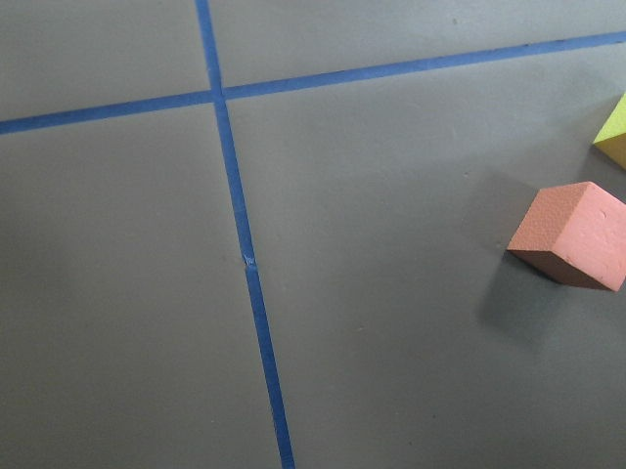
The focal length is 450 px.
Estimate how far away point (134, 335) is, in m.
0.35
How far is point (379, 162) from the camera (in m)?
0.37
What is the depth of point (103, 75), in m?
0.35
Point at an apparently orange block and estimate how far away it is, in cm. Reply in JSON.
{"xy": [570, 234], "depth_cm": 32.7}
